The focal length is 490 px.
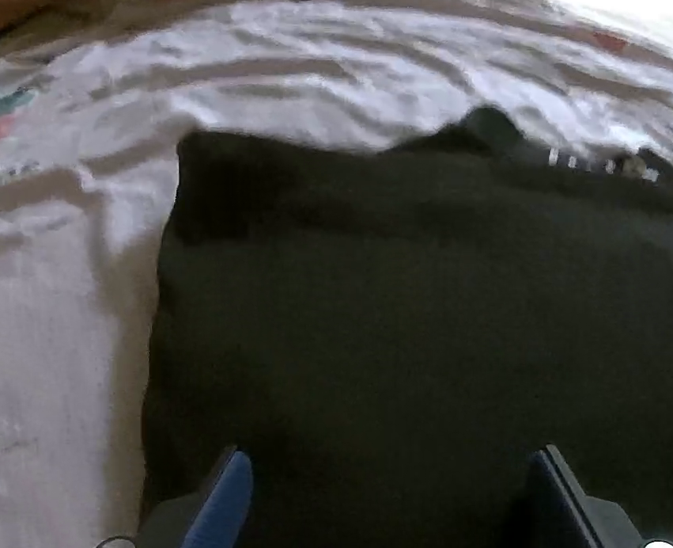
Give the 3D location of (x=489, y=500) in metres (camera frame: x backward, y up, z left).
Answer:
(-0.116, -0.060, -0.040)

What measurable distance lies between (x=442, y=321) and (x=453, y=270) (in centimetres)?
2.6

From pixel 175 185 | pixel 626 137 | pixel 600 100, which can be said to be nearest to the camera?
pixel 175 185

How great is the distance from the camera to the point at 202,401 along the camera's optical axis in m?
0.140

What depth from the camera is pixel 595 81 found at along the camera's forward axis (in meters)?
0.370

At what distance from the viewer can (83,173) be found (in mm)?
241

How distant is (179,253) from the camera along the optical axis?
18.5 cm

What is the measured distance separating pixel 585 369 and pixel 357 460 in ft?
0.278

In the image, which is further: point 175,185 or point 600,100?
point 600,100

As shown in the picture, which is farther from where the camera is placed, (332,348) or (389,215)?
(389,215)

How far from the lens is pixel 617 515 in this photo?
0.074 m

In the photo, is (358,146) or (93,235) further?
(358,146)

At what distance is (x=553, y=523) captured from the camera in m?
0.087

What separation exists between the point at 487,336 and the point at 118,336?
14.0 cm

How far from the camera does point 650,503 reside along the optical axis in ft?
0.372

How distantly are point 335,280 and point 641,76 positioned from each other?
0.418 meters

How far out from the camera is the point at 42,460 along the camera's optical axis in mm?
141

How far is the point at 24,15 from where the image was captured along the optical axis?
1.283 ft

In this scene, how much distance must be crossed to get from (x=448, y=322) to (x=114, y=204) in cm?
17.2

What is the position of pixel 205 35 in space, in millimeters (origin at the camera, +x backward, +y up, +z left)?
(-373, 206, 115)

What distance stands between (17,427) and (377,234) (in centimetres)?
16.2

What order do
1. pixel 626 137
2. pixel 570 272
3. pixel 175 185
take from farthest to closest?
pixel 626 137 > pixel 175 185 > pixel 570 272

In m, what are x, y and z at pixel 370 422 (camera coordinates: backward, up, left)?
(-0.134, -0.042, -0.009)
